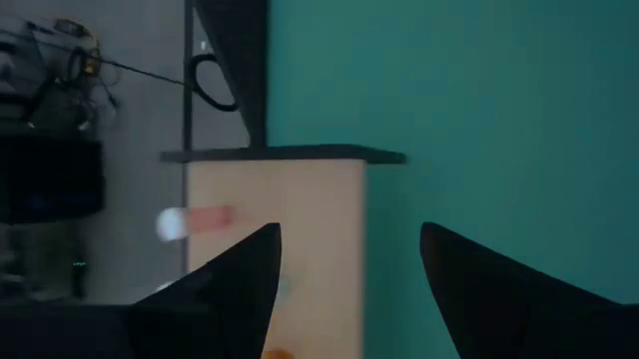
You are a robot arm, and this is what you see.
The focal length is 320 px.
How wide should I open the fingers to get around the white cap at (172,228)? Roughly 2.5 cm.
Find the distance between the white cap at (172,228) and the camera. Roughly 26.4 cm.
